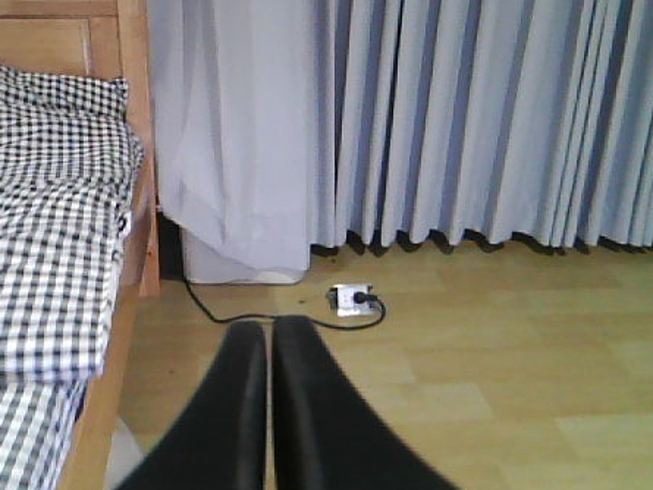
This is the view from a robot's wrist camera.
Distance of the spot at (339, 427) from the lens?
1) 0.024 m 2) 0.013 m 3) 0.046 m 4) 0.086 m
4

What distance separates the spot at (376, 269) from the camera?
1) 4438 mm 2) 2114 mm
2

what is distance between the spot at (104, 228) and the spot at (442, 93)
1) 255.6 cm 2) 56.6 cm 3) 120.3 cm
3

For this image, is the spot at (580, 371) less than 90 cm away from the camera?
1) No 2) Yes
1

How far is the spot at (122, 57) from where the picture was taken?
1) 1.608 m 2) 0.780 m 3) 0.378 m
1

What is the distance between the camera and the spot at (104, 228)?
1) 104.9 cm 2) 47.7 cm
1

